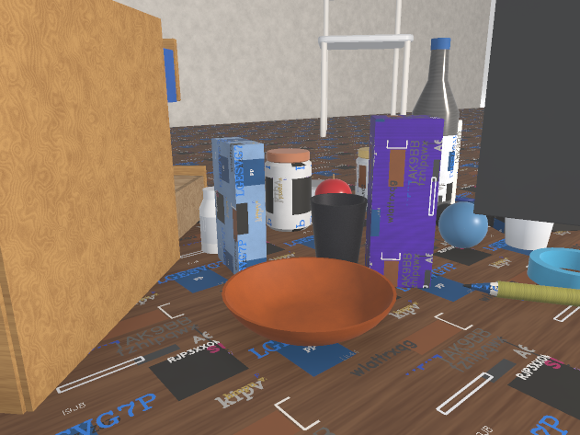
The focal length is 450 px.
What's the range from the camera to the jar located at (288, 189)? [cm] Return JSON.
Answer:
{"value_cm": 71.5}
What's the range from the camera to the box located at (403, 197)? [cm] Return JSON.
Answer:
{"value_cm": 49.9}
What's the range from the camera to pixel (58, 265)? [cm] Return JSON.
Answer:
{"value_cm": 35.6}
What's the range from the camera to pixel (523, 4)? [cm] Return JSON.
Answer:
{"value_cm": 33.0}
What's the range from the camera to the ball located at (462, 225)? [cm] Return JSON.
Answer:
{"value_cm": 62.2}
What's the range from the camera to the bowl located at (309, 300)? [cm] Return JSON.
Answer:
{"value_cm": 49.1}
